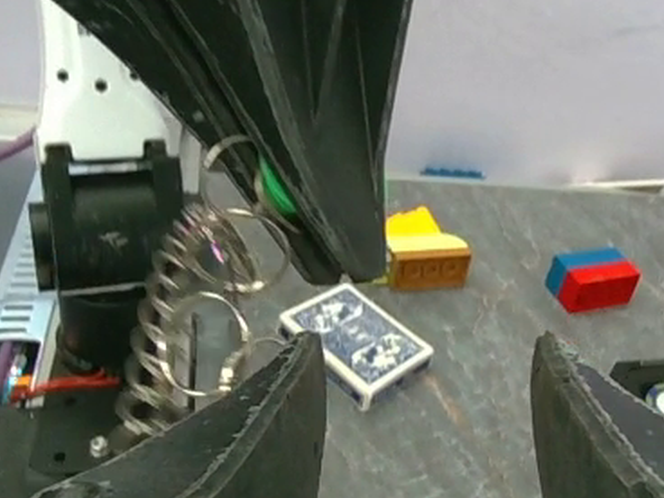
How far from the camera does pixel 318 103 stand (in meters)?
0.17

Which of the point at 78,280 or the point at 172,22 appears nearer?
the point at 172,22

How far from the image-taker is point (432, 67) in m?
0.76

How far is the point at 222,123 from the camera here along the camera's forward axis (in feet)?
0.55

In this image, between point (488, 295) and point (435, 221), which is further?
point (435, 221)

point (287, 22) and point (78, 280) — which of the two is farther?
point (78, 280)

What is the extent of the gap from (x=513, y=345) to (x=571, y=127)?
34.0 cm

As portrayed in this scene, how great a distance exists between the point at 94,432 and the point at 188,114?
13.16 inches

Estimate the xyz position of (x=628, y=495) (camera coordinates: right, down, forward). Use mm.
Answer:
(29, 24, 73)

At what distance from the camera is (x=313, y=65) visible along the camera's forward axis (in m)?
0.17

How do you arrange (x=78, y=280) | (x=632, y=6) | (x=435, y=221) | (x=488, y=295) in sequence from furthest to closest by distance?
1. (x=632, y=6)
2. (x=435, y=221)
3. (x=488, y=295)
4. (x=78, y=280)

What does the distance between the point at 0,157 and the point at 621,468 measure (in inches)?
26.40

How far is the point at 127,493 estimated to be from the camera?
0.249 feet

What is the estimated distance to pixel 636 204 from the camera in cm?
75.9

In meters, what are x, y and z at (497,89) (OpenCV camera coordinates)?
(0.170, -0.162, 0.780)

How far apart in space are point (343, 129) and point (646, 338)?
490 millimetres

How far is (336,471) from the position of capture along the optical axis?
464 millimetres

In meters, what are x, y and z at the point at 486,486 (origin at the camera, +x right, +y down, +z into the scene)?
(0.095, 0.144, 0.465)

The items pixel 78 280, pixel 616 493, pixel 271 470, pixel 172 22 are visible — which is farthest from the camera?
pixel 78 280

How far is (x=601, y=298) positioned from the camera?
0.61m

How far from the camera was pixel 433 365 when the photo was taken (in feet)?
1.78

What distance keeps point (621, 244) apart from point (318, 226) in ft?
1.94

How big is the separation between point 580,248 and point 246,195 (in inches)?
22.22
